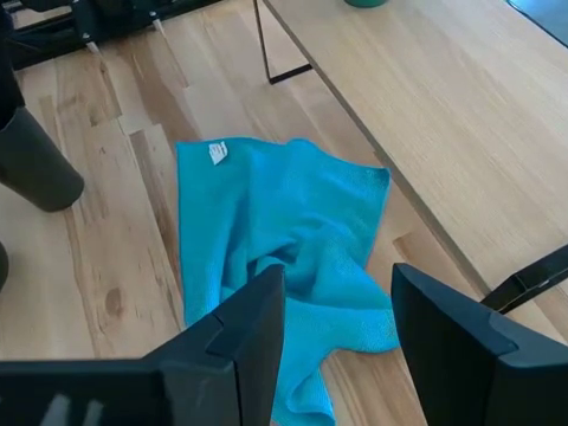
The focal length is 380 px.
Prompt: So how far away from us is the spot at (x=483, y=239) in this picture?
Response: 0.239 meters

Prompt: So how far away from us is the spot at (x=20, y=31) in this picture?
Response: 0.639 meters

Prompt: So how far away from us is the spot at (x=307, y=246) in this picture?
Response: 0.386 meters

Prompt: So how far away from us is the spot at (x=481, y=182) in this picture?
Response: 0.260 meters

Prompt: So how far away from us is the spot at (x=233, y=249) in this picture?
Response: 0.406 meters

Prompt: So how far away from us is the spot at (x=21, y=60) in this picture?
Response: 0.626 meters

